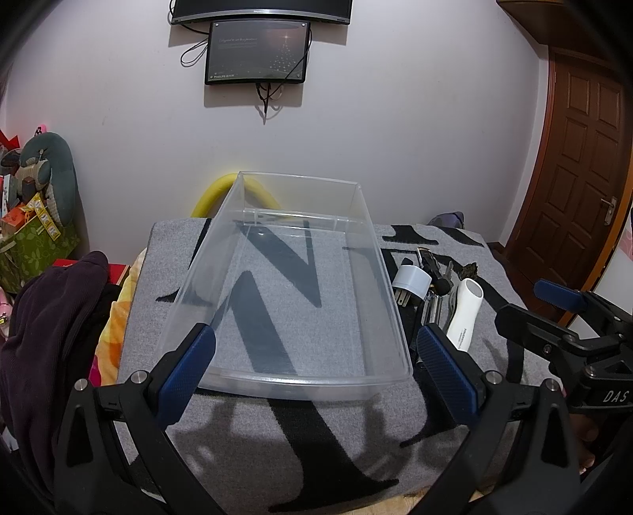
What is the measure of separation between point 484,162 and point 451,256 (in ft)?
4.79

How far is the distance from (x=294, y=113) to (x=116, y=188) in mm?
932

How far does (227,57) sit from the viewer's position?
0.64 meters

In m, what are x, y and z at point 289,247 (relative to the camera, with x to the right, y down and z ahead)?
(-0.034, -0.011, 0.311)

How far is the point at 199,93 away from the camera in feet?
2.49

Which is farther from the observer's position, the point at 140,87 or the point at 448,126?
the point at 448,126

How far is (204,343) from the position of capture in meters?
0.09

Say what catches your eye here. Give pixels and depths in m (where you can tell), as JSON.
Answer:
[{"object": "brown door", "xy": [582, 158]}, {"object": "white plug adapter", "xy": [412, 279], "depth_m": 0.248}, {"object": "clear plastic bin", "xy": [293, 368]}]

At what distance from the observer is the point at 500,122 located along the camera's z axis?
110.9cm

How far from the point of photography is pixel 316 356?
207mm

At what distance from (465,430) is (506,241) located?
90.67 inches

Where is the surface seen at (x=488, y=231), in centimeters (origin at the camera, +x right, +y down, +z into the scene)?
(147.2, -20.4, 168.9)

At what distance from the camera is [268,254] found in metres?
0.30

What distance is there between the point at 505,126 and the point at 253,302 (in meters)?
1.91

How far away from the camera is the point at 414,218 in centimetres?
140.4

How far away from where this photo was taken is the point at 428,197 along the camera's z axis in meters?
1.33

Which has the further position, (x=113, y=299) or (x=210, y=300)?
(x=113, y=299)

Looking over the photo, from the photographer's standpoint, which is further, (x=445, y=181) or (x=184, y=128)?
(x=445, y=181)
